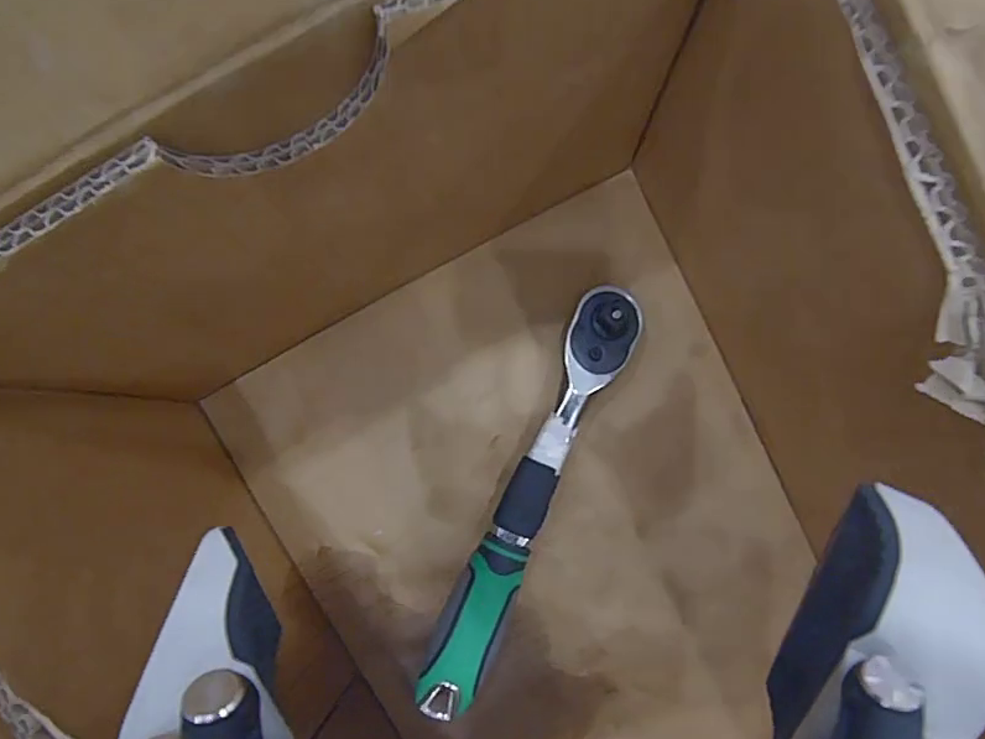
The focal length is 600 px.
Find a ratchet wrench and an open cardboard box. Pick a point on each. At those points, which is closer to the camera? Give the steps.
Ratchet wrench: pixel (527, 509), depth: about 25.4 cm
Open cardboard box: pixel (533, 97), depth: about 16.2 cm
Compare the depths: 16.2 < 25.4
Closer: open cardboard box
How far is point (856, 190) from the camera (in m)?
0.139
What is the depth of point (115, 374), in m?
0.191
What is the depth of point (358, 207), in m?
0.173
